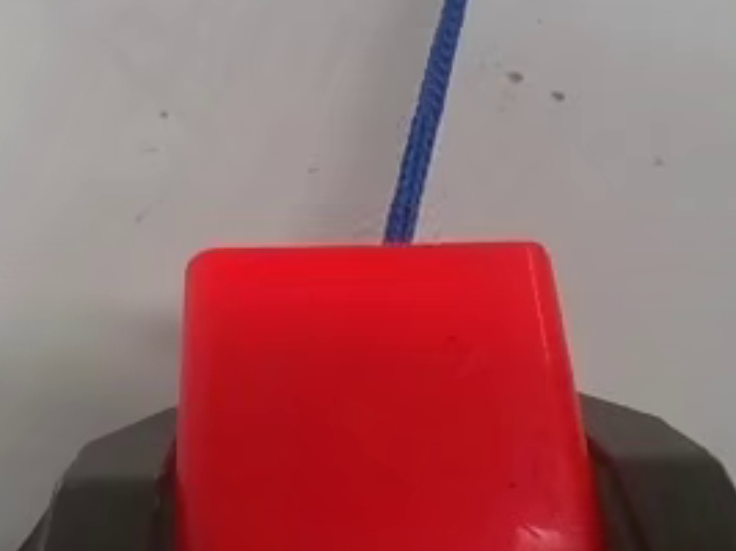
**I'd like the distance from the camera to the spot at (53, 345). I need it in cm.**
11.2 centimeters

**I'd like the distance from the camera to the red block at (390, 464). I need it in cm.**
7.6 centimeters

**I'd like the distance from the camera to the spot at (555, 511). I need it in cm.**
7.5 centimeters

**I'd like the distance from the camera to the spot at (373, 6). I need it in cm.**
13.0 centimeters

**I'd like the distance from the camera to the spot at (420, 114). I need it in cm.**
11.4 centimeters

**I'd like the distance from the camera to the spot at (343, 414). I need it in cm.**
7.7 centimeters

